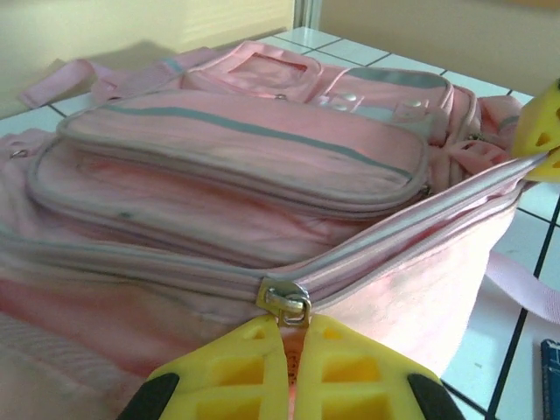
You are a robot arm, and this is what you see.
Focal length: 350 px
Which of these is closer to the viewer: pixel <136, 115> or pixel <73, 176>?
Pixel <73, 176>
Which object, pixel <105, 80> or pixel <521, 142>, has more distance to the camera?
Pixel <105, 80>
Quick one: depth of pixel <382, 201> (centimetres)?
15.0 centimeters
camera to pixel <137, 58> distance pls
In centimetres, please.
49.4 centimeters
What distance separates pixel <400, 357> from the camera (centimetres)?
7.1 centimeters
